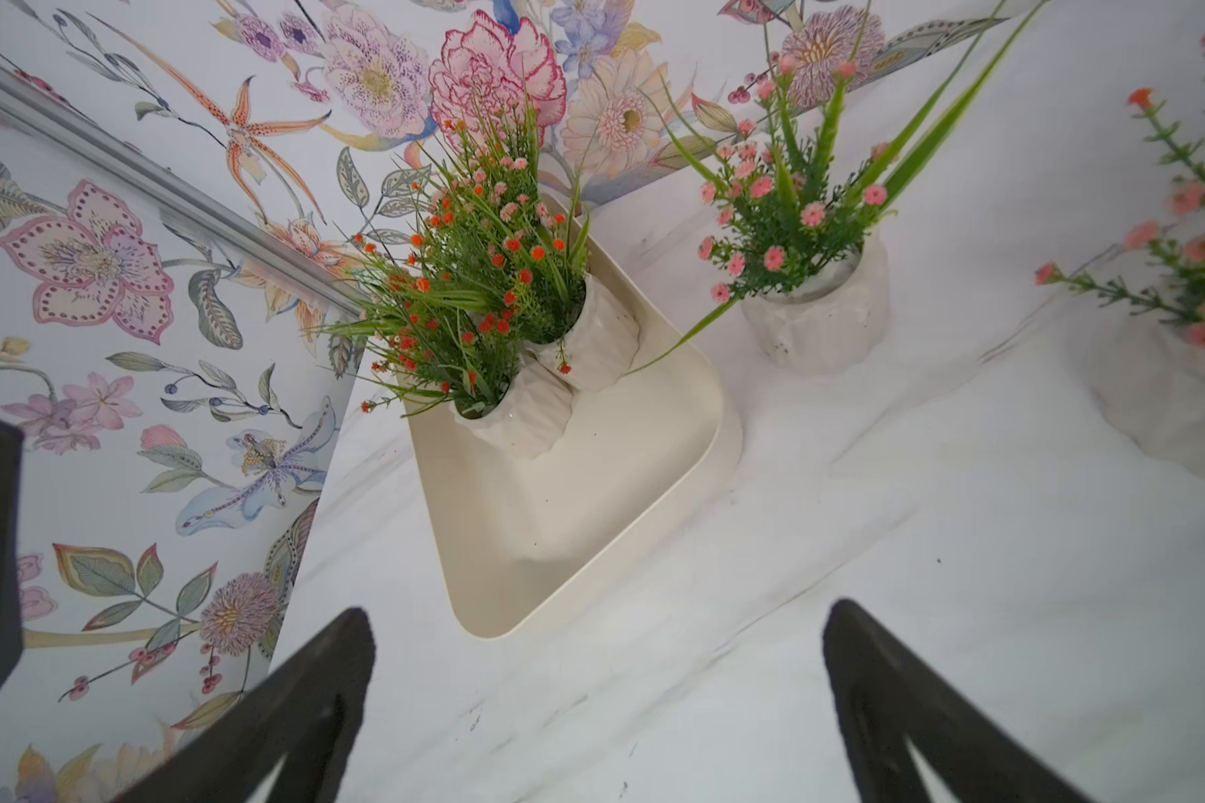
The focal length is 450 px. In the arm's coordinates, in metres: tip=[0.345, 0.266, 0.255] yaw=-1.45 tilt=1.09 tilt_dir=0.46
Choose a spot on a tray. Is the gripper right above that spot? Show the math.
Tray: at (546, 526)
Spot straight below the gripper: (811, 659)
Error right in the image ≈ -0.203 m
Error up in the image ≈ 0.099 m
Image right, in the arm's axes = (cos(yaw), sin(yaw)) = (cos(-1.45), sin(-1.45)) = (0.121, -0.993)
Image up, in the arm's axes = (-sin(yaw), cos(yaw)) = (0.993, 0.121)
Move = error right × image right + error up × image up = -0.203 × (0.121, -0.993) + 0.099 × (0.993, 0.121) = (0.074, 0.214) m
Target = tip + move = (0.345, 0.266) + (0.074, 0.214) = (0.419, 0.480) m
Length of the move = √(0.074² + 0.214²) = 0.226 m
Lined up (within 0.02 m)? 0.226 ≥ 0.02, so no
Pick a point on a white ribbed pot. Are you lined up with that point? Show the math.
White ribbed pot: at (819, 328)
Spot straight below the gripper: (811, 659)
Error right in the image ≈ 0.054 m
Error up in the image ≈ 0.171 m
Image right, in the arm's axes = (cos(yaw), sin(yaw)) = (cos(-1.45), sin(-1.45)) = (0.121, -0.993)
Image up, in the arm's axes = (-sin(yaw), cos(yaw)) = (0.993, 0.121)
Move = error right × image right + error up × image up = 0.054 × (0.121, -0.993) + 0.171 × (0.993, 0.121) = (0.176, -0.033) m
Target = tip + move = (0.345, 0.266) + (0.176, -0.033) = (0.521, 0.233) m
Length of the move = √(0.176² + (-0.033)²) = 0.179 m
Lined up (within 0.02 m)? 0.179 ≥ 0.02, so no
